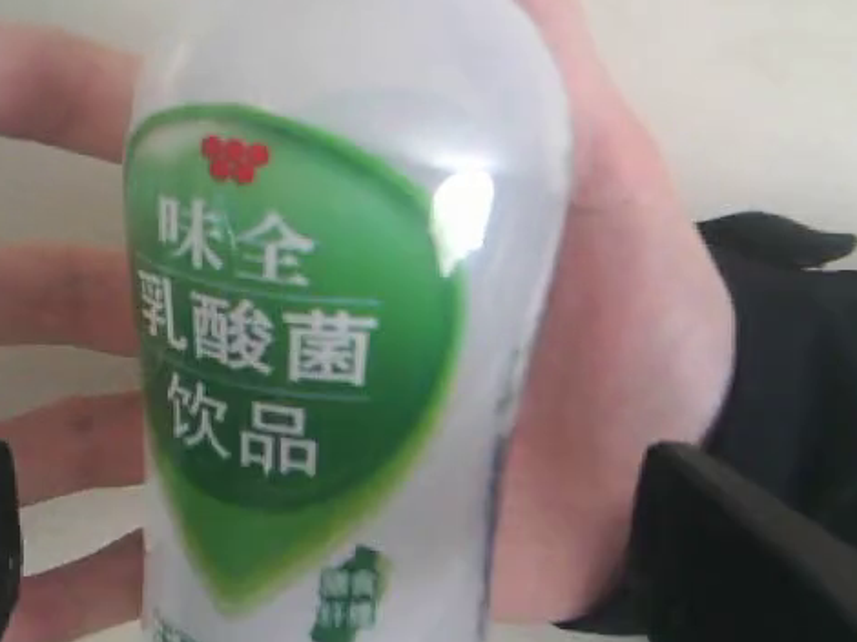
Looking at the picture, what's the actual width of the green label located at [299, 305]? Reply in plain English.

The green label located at [299, 305] is roughly 4.1 cm across.

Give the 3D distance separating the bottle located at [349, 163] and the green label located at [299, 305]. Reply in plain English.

A straight line from the bottle located at [349, 163] to the green label located at [299, 305] would be 1.7 cm long.

